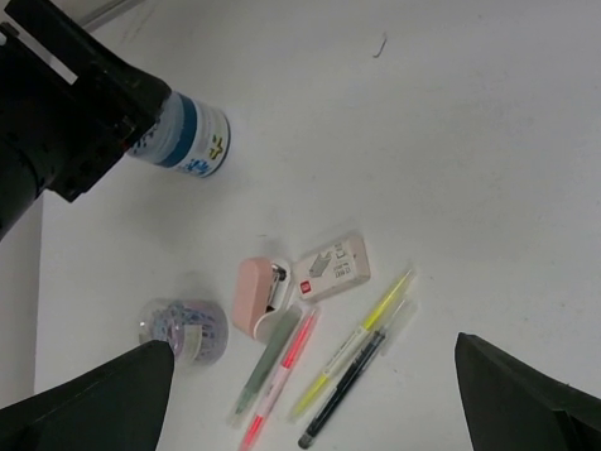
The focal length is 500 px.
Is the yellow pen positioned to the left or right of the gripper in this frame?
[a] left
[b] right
[b]
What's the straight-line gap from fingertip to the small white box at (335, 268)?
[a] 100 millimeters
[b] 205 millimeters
[b]
